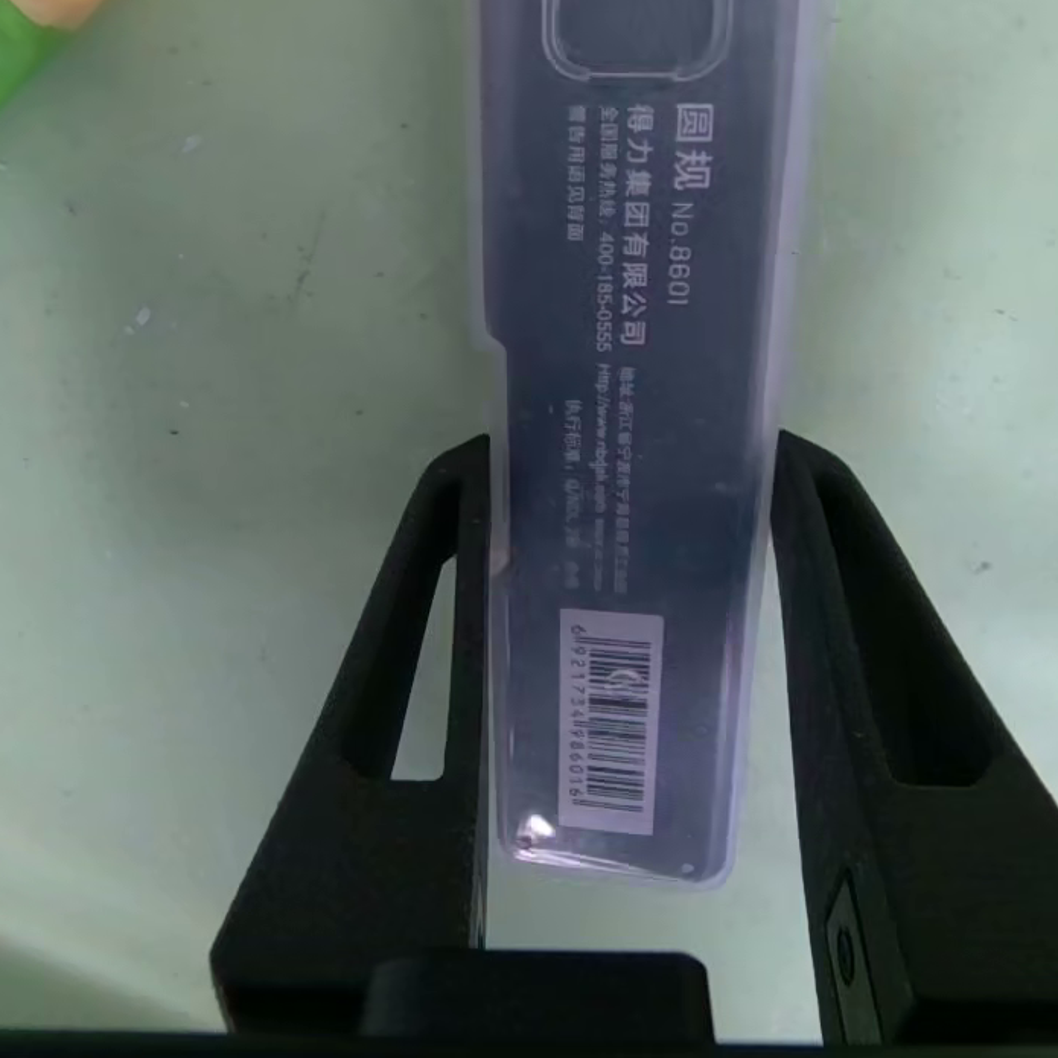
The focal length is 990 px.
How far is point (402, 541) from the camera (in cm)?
10.0
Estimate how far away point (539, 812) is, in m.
0.122
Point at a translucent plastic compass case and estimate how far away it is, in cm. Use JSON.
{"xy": [643, 55], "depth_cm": 8.7}
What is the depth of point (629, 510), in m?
0.104
